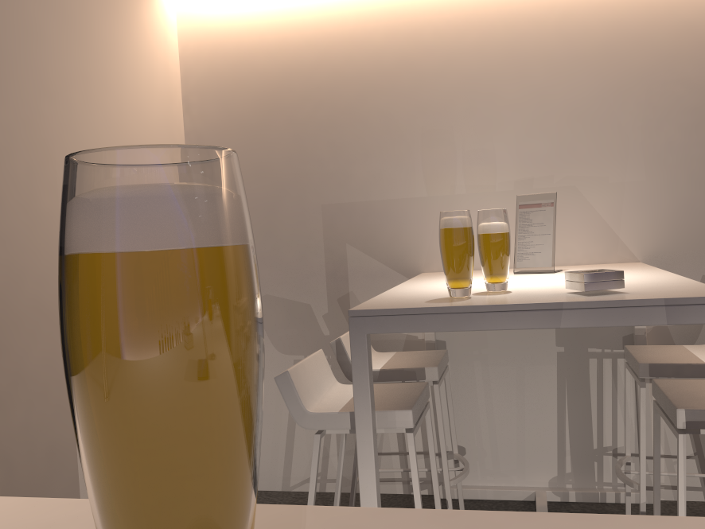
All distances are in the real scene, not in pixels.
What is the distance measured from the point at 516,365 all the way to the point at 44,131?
227cm

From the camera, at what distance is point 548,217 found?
2.92 meters

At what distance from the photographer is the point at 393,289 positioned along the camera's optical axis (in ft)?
8.37

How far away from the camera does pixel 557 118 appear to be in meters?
3.24

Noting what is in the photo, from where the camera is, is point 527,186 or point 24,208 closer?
point 24,208

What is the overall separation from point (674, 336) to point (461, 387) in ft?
3.25

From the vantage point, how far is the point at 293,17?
11.5 ft

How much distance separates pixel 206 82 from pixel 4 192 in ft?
4.91

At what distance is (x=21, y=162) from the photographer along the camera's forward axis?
247 cm

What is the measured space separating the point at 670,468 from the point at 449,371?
109cm

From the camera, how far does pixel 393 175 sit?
11.3ft

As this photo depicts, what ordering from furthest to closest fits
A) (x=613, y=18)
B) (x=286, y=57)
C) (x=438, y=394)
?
(x=286, y=57)
(x=613, y=18)
(x=438, y=394)

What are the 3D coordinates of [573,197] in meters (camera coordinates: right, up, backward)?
(1.02, 0.31, -3.24)

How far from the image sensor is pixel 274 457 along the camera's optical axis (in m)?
3.67

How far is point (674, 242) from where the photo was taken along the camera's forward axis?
316 centimetres

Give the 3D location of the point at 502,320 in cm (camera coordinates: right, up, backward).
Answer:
(40, -15, -188)

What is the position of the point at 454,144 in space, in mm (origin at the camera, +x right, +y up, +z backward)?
(489, 574, -3357)

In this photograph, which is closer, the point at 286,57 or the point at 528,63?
the point at 528,63

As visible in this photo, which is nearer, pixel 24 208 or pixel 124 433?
pixel 124 433

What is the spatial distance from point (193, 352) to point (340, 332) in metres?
3.22

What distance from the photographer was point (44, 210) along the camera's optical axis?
257 centimetres

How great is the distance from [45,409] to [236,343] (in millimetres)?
2464

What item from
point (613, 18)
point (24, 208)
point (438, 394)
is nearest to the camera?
point (24, 208)
